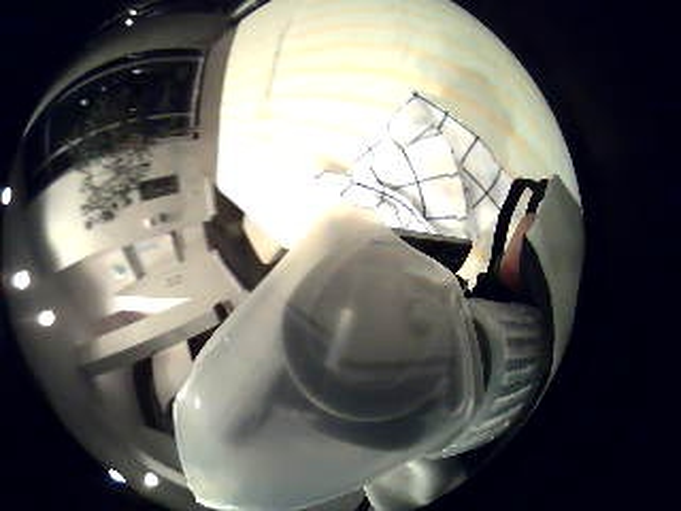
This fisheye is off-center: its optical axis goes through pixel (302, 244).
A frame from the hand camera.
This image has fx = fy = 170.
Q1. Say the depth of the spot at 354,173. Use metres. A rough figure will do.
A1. roughly 0.26 metres

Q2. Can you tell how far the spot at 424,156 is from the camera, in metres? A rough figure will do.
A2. roughly 0.17 metres

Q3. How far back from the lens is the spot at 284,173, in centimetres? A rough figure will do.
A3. roughly 40 centimetres

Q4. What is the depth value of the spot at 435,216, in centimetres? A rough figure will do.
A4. roughly 19 centimetres

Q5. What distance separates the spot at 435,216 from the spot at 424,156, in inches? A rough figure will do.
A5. roughly 3 inches

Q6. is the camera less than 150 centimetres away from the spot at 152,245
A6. no

